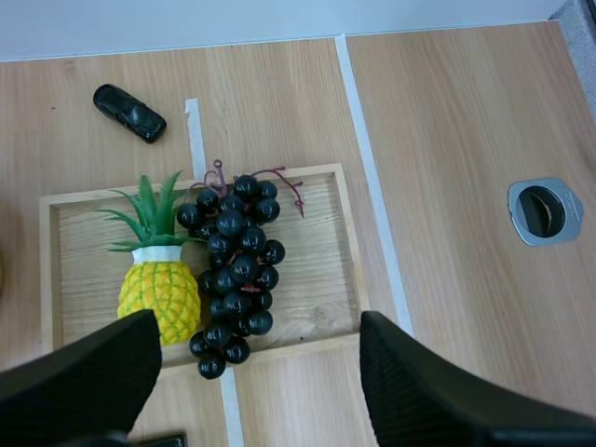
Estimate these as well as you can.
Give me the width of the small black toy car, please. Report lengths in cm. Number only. 2.6
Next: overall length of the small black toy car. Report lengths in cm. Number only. 7.0
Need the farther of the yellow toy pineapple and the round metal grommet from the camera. round metal grommet
